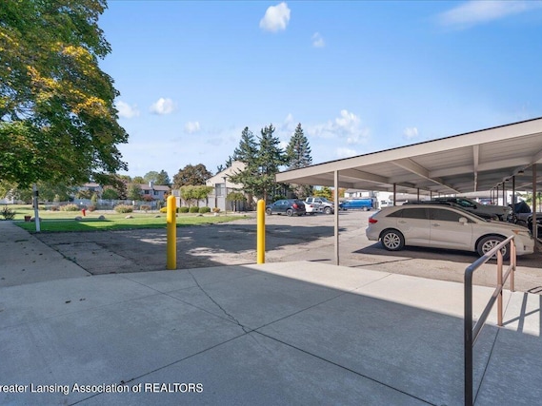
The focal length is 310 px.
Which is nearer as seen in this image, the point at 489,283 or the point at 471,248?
the point at 489,283

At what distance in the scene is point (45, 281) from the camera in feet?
18.5

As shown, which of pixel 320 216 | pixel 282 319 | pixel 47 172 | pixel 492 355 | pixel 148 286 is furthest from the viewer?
pixel 320 216

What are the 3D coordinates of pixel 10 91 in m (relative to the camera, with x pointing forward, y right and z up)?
(8.34, -7.14, 3.06)

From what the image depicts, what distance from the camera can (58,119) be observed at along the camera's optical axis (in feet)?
28.1

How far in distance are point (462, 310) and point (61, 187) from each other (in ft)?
156

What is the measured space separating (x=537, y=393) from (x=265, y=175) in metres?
39.3

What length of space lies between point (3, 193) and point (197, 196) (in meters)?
19.8

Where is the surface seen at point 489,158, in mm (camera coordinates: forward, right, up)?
(8848, 6140, 1261)

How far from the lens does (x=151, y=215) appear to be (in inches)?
1178

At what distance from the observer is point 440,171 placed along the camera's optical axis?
1106 centimetres

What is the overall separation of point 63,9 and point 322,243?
41.2 ft

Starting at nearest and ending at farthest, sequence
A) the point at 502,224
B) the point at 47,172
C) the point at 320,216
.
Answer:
the point at 502,224
the point at 47,172
the point at 320,216

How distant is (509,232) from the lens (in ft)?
26.4

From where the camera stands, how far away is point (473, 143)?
547 cm

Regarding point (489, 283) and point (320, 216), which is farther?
point (320, 216)

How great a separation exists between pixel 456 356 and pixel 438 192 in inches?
907

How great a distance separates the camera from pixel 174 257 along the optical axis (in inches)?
269

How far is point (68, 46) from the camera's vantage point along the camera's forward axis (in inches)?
349

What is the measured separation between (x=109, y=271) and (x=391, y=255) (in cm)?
758

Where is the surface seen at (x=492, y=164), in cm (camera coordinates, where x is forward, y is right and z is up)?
(993, 701, 120)

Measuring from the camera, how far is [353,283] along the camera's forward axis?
5.79 m

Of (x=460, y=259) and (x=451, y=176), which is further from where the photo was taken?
(x=451, y=176)
